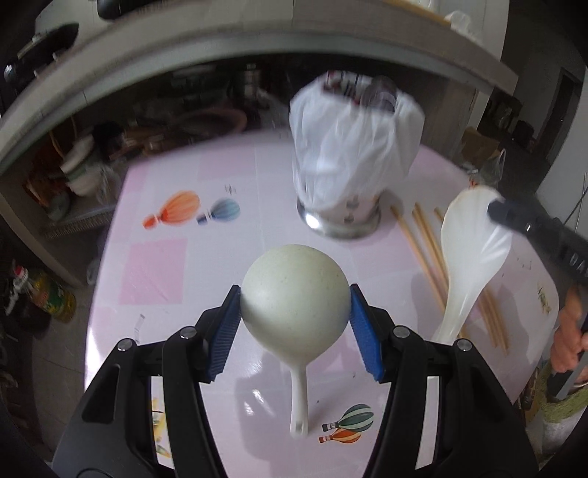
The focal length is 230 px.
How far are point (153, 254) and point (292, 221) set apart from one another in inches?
7.60

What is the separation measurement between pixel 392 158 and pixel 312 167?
0.08 metres

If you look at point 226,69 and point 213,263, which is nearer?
point 213,263

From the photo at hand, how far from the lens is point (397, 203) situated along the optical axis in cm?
32.4

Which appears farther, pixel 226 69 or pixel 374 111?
pixel 226 69

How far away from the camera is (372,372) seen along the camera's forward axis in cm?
6.9

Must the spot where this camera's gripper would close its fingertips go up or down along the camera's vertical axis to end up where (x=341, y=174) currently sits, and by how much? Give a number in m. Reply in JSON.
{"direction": "up", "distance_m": 0.087}

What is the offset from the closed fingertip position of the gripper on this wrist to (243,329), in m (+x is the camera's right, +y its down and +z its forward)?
(-0.052, 0.061, 0.078)

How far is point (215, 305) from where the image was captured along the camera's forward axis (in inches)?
8.75

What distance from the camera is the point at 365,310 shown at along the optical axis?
0.09 meters

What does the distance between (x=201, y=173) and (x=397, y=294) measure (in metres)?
0.34

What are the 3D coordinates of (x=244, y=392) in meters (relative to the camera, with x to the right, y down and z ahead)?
(-0.047, 0.147, 0.168)

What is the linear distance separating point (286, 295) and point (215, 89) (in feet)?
2.55

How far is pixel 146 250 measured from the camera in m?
0.26

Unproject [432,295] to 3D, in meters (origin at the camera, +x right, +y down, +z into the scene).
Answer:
(0.167, 0.075, 0.231)

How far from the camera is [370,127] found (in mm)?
159

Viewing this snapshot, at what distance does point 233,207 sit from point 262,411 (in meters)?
0.25

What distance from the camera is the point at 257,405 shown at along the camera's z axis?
0.526 feet

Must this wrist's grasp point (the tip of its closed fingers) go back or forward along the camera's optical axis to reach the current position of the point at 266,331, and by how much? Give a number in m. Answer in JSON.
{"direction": "back", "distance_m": 0.034}

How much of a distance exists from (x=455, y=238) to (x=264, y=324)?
0.15 m

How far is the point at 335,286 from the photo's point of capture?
0.336ft

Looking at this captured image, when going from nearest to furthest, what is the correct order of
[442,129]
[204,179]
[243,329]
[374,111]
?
[374,111], [243,329], [204,179], [442,129]

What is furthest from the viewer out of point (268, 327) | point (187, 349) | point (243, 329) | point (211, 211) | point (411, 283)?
point (211, 211)

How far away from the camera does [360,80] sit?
0.681ft

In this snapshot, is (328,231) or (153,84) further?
(153,84)

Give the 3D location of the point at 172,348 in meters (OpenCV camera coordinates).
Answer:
(-0.043, 0.040, 0.062)

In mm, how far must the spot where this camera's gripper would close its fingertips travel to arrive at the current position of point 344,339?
113
